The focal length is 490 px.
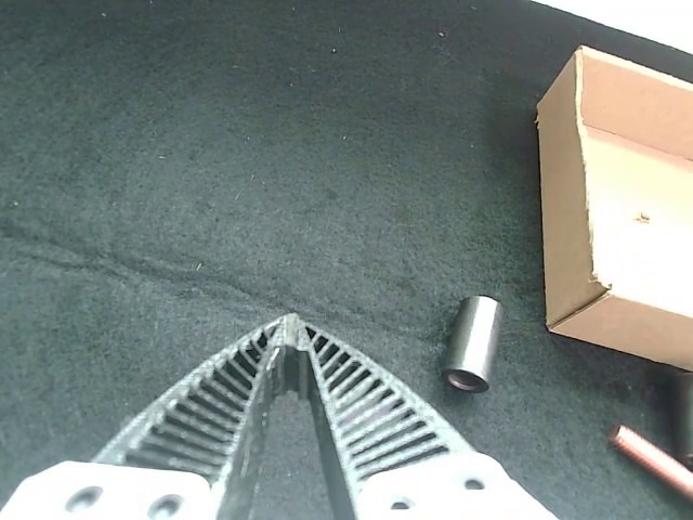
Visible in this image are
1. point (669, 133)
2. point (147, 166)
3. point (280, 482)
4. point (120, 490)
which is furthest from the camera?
point (669, 133)

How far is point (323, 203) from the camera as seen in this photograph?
0.246 m

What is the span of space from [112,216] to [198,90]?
0.094 meters

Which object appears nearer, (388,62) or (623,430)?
(623,430)

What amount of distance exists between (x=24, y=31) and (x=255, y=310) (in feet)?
0.669

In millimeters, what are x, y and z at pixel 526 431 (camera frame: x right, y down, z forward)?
(78, 74, 204)

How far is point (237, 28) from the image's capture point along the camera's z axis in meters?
0.307

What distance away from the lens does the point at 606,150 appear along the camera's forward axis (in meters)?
0.320

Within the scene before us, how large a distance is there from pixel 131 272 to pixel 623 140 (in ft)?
1.030

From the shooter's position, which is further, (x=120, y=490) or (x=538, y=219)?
(x=538, y=219)

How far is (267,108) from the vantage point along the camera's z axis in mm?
275

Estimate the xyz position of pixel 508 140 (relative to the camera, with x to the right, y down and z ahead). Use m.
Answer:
(0.108, -0.070, 0.310)

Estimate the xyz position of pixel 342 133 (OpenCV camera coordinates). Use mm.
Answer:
(3, -66, 277)

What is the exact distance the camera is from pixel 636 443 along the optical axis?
20.9cm

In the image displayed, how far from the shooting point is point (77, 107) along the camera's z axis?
0.244 metres

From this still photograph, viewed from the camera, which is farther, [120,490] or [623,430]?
[623,430]

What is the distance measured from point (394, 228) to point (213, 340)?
10.4 centimetres

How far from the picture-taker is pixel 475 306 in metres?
0.221

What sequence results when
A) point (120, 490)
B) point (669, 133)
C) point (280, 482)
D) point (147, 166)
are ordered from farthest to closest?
point (669, 133) > point (147, 166) > point (280, 482) > point (120, 490)

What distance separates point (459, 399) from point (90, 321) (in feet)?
0.499

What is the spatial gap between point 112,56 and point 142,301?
150 mm

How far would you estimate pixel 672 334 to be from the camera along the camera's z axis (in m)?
0.220

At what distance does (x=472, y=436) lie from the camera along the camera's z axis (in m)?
0.198
